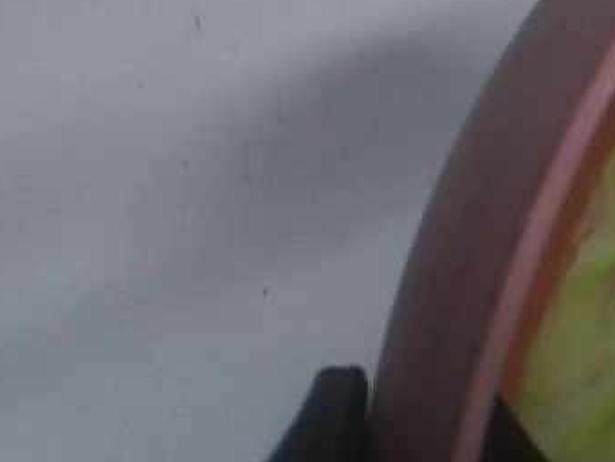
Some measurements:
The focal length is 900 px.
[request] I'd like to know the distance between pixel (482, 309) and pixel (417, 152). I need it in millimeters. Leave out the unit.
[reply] 271
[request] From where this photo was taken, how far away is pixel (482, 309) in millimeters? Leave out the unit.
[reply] 82
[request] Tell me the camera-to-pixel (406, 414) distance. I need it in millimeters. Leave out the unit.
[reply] 89
